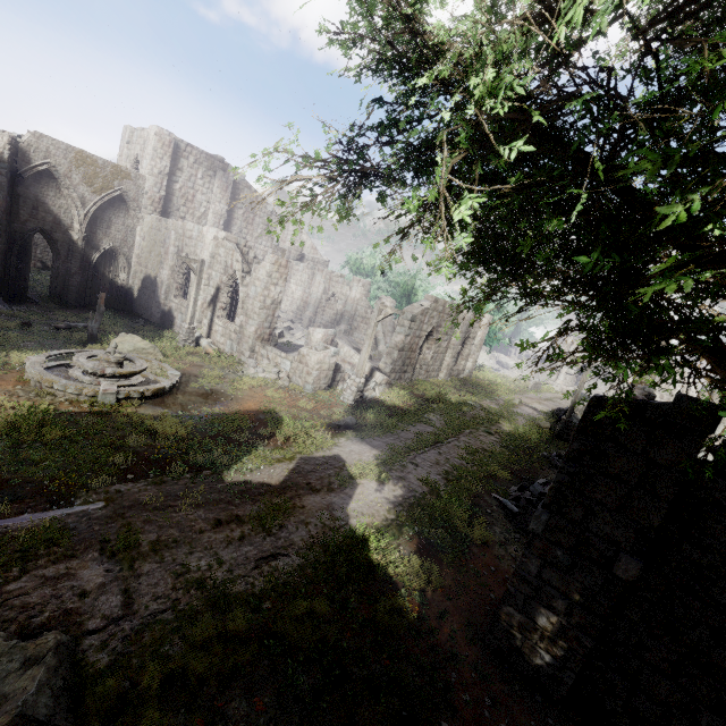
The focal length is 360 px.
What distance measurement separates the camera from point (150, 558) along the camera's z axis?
19.8ft

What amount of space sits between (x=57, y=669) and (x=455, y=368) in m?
28.5

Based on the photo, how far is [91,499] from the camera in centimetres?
688

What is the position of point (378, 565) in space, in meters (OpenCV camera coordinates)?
(0.31, 4.04, 7.25)

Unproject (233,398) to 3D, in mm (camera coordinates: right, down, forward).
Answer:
(-4842, 1332, 13531)

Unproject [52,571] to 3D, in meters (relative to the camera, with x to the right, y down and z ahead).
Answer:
(-4.63, 3.10, 5.41)

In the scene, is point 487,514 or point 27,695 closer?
point 27,695

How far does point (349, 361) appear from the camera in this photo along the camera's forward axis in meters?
22.1

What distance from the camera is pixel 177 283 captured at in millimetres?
24203

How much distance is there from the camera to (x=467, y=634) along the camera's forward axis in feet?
20.6

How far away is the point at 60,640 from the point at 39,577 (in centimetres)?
135

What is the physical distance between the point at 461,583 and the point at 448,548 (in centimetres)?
105

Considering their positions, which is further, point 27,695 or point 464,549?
point 464,549

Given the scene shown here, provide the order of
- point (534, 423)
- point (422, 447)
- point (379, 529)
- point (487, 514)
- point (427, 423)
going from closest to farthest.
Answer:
point (379, 529) → point (487, 514) → point (422, 447) → point (427, 423) → point (534, 423)

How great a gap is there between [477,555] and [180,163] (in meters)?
31.8

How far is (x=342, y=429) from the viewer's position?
13539 millimetres

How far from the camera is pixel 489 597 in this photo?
7.35m

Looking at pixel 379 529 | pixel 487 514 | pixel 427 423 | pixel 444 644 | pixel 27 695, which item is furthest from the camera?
pixel 427 423

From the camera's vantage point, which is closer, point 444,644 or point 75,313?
point 444,644

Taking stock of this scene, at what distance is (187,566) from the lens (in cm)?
607

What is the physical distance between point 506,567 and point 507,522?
2129 mm

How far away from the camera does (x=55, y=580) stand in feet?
17.4

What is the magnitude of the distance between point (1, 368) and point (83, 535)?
868cm
